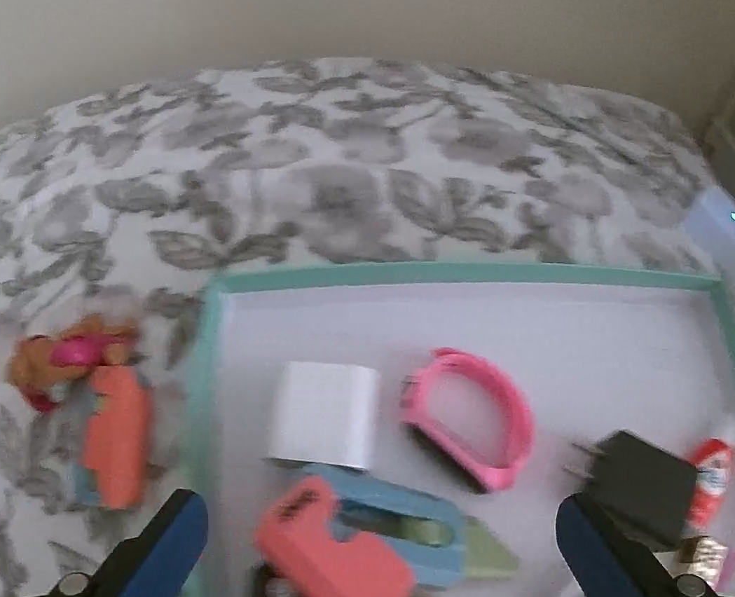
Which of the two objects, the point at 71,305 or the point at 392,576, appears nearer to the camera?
the point at 392,576

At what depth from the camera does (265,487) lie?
173mm

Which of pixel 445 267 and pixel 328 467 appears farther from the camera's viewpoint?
pixel 445 267

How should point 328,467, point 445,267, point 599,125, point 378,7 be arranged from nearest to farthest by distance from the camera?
point 328,467
point 445,267
point 599,125
point 378,7

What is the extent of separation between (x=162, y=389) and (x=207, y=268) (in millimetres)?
75

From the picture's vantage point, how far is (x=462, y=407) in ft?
0.627

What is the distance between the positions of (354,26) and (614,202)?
292mm

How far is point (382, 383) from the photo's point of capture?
19.8 centimetres

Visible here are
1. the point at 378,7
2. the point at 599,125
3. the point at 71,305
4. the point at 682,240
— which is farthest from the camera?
the point at 378,7

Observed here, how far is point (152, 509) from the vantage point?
169 millimetres

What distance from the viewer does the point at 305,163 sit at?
28.1 cm

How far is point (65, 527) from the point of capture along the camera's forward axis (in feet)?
0.524

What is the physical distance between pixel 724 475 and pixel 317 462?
20.2 centimetres

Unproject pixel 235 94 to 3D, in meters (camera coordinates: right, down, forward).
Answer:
(-0.114, -0.182, 0.337)

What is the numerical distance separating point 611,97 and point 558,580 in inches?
16.81

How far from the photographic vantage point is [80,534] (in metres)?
0.159

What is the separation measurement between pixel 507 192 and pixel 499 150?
0.172 feet

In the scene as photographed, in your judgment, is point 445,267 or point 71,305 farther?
point 71,305

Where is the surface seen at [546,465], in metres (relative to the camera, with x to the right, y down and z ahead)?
(0.083, 0.075, 0.176)

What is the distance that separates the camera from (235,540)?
0.160 meters

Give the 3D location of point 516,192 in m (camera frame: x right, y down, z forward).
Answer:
(0.097, -0.073, 0.269)

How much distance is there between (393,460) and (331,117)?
253mm

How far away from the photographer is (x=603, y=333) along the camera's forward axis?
0.695 ft
